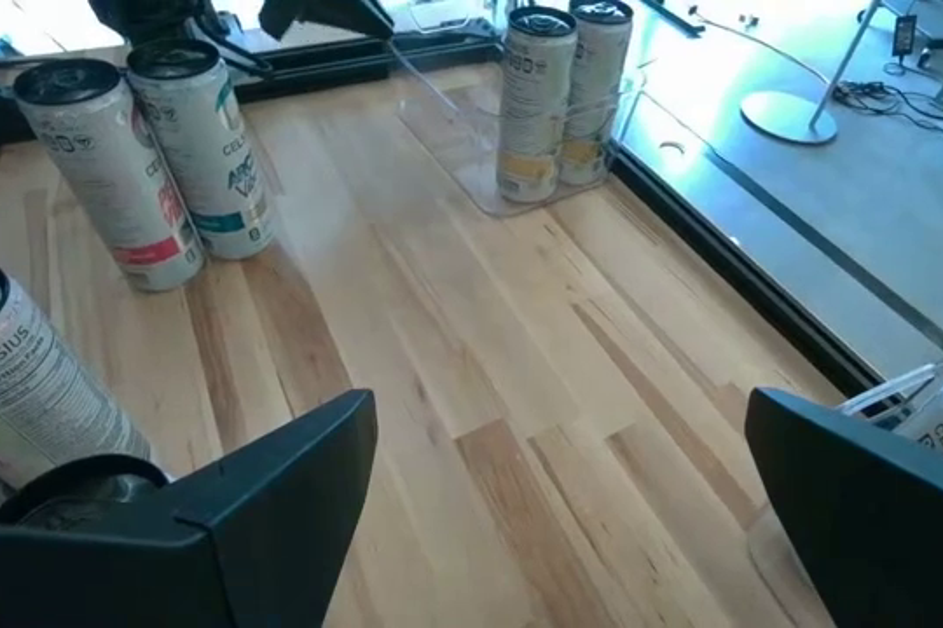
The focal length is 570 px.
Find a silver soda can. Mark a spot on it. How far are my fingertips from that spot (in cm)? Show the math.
Where the fingertips would meet: pixel (570, 410), depth: about 10.9 cm
Silver soda can: pixel (542, 37), depth: about 42.3 cm
Forward = object depth - fingertip depth = 42.3 - 10.9 = 31.4 cm
Right of the fingertips: about 0.9 cm
Down from the fingertips: about -22.5 cm
Distance = sqrt(forward^2 + right^2 + down^2) = sqrt(31.4^2 + 0.9^2 + (-22.5)^2) = 38.6 cm
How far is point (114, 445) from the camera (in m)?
0.294
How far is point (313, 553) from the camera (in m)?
0.081
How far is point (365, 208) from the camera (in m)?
0.518
